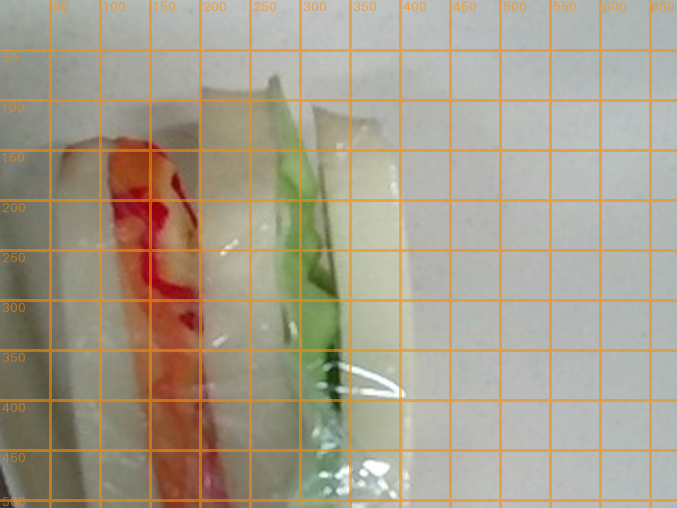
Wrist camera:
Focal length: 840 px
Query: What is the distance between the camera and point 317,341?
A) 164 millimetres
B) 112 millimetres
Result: B) 112 millimetres
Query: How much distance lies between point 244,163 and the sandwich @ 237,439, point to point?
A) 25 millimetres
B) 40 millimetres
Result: B) 40 millimetres
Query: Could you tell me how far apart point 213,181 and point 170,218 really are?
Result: 8 millimetres.
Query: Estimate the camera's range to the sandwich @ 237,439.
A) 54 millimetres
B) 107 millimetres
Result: B) 107 millimetres
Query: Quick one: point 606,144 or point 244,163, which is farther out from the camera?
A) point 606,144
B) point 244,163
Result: A) point 606,144
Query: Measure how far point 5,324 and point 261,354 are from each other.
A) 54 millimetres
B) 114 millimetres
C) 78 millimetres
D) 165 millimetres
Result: C) 78 millimetres
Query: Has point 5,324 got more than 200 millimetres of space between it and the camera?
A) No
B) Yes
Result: A) No
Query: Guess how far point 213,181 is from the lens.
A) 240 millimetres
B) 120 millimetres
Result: B) 120 millimetres
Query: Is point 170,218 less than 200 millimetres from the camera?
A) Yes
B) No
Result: A) Yes
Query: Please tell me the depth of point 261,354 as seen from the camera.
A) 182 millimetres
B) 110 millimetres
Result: B) 110 millimetres
